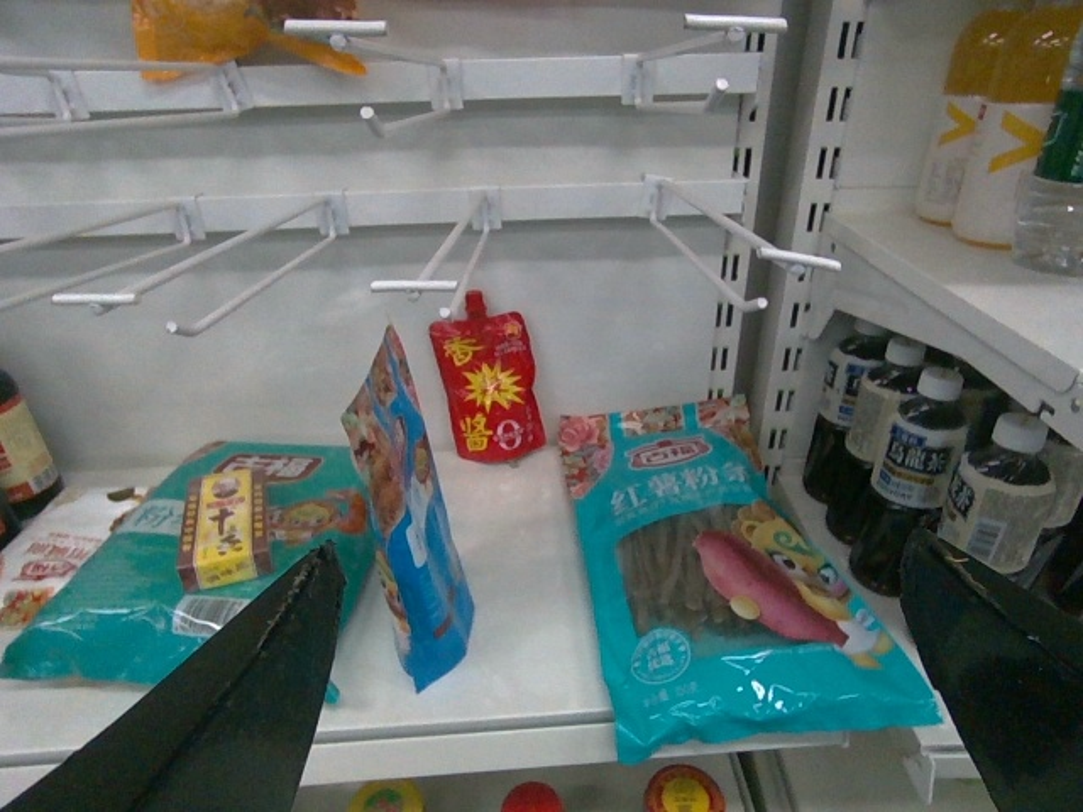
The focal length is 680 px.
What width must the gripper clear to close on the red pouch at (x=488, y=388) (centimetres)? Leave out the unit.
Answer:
9.6
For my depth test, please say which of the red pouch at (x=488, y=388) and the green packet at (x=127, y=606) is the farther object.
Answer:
red pouch
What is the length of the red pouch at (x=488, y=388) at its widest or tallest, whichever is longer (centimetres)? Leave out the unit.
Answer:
17.4
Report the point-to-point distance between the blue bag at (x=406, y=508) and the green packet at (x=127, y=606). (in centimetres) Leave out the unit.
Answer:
22.0
